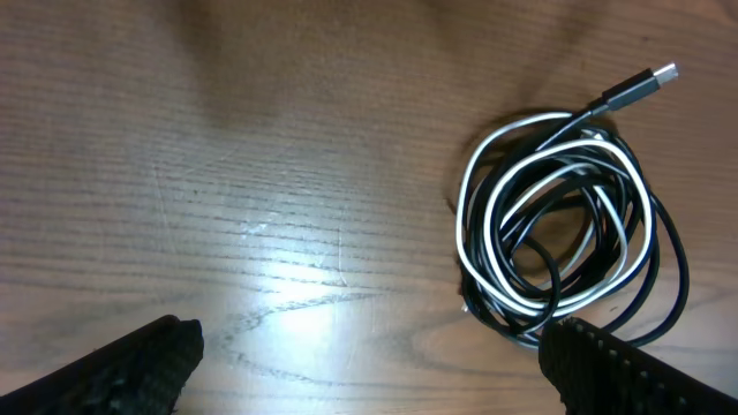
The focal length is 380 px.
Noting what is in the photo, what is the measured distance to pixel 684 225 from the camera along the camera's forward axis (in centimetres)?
26.6

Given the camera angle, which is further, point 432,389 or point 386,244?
point 432,389

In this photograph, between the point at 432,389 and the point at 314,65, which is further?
the point at 432,389

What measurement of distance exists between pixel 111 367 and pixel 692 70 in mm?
299

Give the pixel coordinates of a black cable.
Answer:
(685,272)

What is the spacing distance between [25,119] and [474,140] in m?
0.202

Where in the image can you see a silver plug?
(660, 76)

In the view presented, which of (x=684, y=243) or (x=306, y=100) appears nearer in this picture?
(x=306, y=100)

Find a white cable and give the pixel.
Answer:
(488, 218)

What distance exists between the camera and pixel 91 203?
169 millimetres

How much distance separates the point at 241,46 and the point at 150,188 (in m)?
0.077

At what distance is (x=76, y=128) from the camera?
15.6cm

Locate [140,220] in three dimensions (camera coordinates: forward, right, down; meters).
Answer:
(0.177, -0.110, 0.006)

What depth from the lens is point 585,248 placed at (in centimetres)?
24.8

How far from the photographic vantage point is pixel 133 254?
18.2 centimetres

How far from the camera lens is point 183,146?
16.9 cm

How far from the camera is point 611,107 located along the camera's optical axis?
0.163m

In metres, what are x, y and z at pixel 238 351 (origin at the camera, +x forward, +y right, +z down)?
(0.219, -0.079, 0.084)

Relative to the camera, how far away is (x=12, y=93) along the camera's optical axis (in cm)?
14.6

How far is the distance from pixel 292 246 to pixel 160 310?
7.8 centimetres
